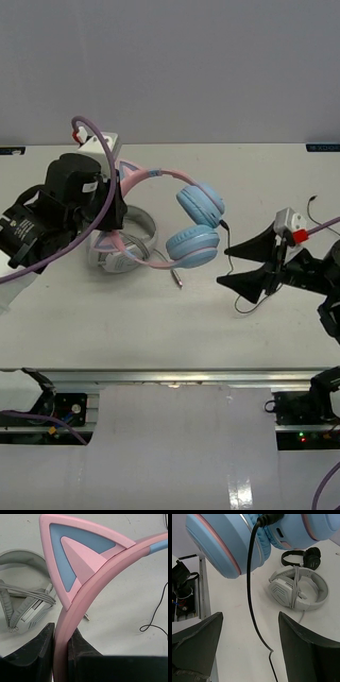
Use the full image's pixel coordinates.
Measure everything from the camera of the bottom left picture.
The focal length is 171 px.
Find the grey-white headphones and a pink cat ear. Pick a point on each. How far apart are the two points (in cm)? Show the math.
Grey-white headphones: pixel (5, 603), depth ≈ 36.4 cm
Pink cat ear: pixel (80, 559), depth ≈ 9.4 cm
Difference across the image ≈ 14.3 cm
Depth difference = 36.4 - 9.4 = 27.0 cm
Distance = √(difference across the image² + depth difference²) = √(14.3² + 27.0²) = 30.6 cm
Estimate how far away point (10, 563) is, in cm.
46.6
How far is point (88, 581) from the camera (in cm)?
9.7
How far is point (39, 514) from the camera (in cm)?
49.9
